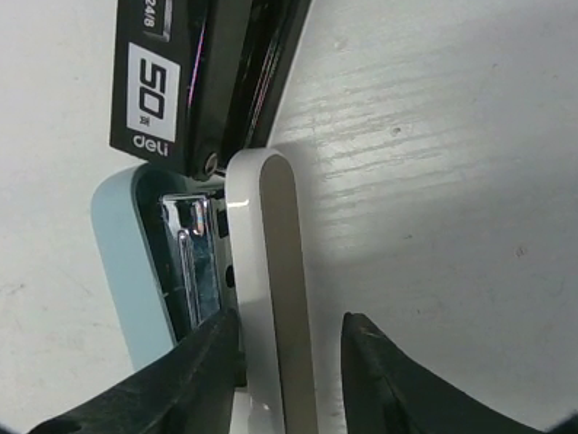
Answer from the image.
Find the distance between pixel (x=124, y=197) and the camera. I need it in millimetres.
148 mm
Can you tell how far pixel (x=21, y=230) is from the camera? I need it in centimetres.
19 cm
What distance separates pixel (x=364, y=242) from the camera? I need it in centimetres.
16 cm
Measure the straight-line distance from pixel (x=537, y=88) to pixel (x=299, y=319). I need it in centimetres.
8 cm
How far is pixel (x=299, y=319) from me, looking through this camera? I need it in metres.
0.15 m
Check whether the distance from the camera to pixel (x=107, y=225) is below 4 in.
nope
